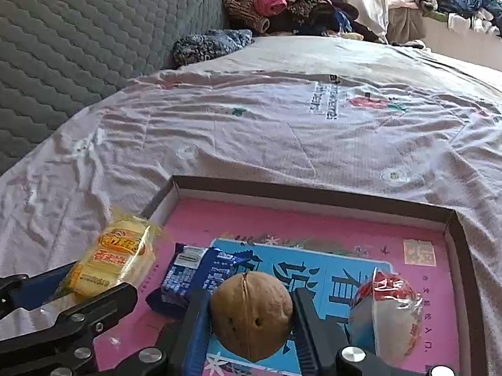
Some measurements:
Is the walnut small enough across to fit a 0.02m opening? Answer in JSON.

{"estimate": false}

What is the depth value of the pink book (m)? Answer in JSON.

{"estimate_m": 0.198}

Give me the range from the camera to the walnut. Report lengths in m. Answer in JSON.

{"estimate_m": 0.103}

